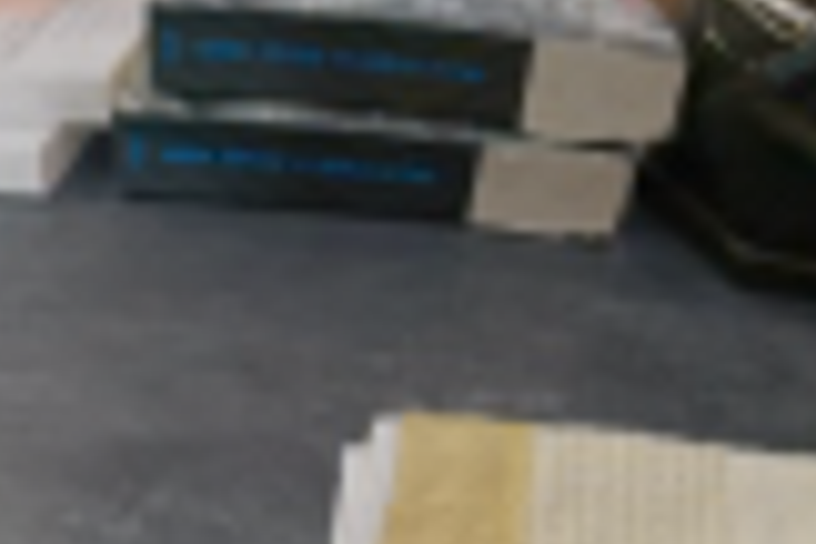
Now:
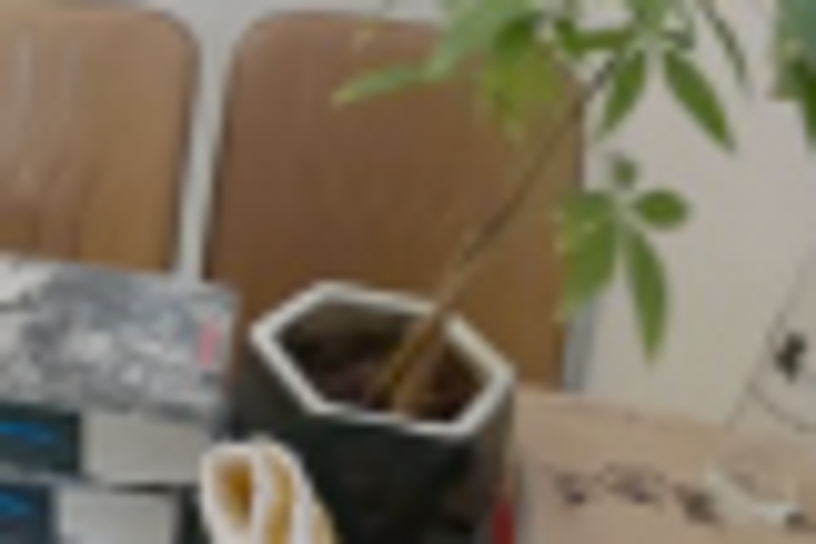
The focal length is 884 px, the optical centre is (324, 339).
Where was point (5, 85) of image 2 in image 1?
out of view
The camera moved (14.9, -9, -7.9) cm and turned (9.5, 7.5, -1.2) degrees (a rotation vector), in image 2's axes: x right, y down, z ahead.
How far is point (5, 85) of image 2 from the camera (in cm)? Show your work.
In image 1: out of view, so can't triangulate
Depth by eye ~ 86.2 cm
